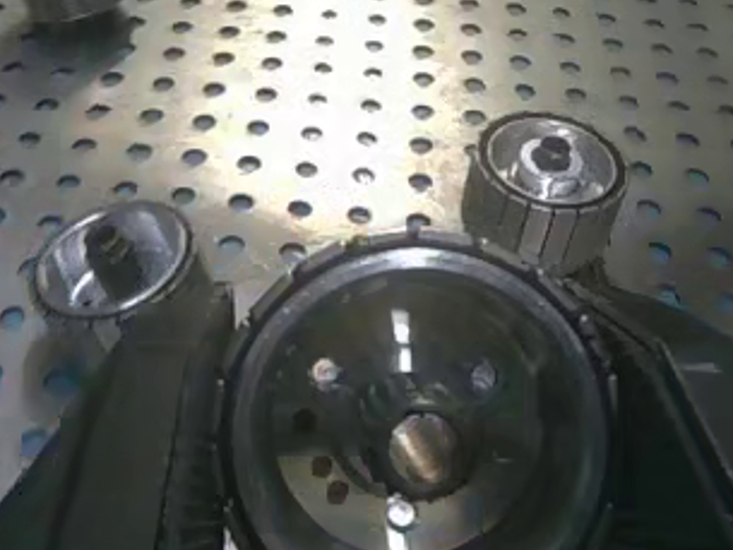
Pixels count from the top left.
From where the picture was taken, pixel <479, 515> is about 90 millimeters away.
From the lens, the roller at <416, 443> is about 90 millimeters away.
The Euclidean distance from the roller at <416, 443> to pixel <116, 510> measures 32 millimeters.
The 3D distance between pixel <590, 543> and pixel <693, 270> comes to 162 millimeters.
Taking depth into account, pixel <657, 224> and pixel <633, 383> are 171 millimeters apart.
